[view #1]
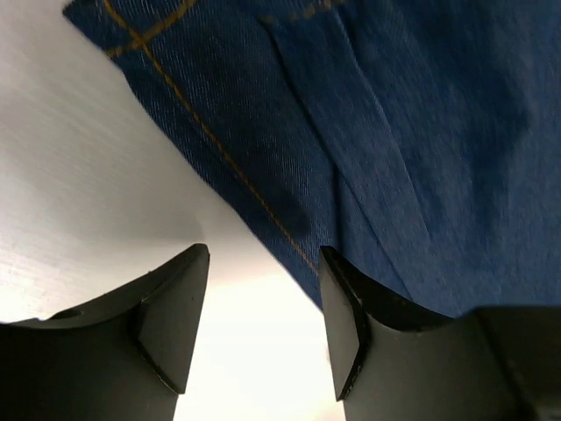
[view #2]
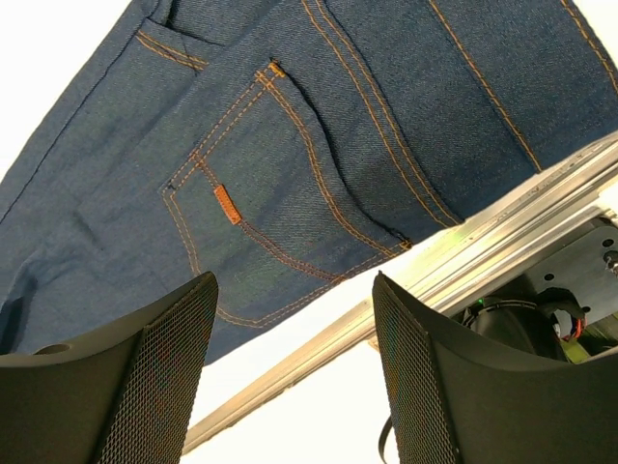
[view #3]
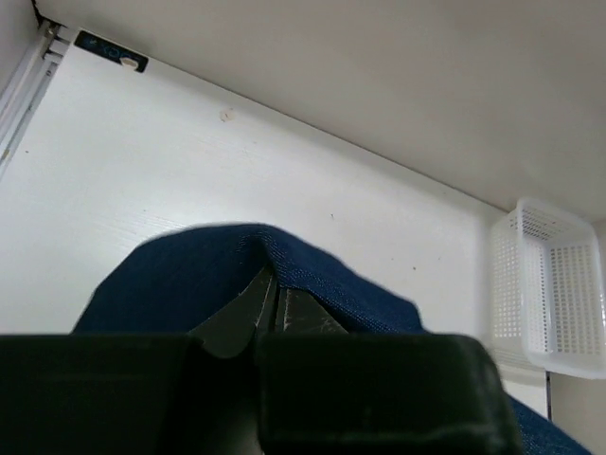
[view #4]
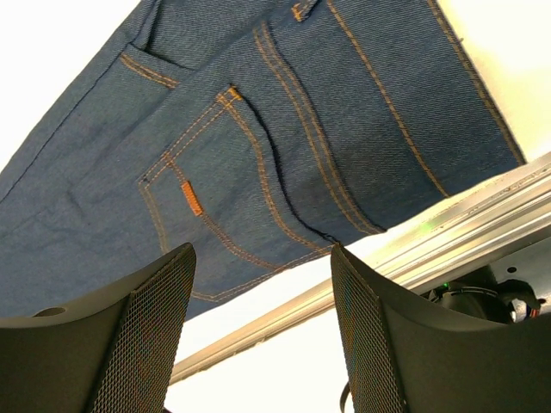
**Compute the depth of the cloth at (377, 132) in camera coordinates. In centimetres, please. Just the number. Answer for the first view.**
13.1

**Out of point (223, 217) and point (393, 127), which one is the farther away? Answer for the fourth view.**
point (223, 217)

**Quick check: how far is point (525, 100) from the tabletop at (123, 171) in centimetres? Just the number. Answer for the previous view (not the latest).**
61.8

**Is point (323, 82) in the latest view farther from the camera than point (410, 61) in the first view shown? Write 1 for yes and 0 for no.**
1

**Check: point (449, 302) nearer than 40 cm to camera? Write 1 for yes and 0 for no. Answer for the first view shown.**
1

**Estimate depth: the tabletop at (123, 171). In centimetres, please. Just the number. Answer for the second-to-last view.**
57.0

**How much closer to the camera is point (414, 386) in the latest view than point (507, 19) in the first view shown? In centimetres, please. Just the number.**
4.7

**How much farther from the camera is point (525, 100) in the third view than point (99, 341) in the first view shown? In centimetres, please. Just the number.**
48.8

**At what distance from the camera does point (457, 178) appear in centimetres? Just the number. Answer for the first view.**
15.5

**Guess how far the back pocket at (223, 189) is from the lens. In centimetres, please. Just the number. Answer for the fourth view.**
27.6

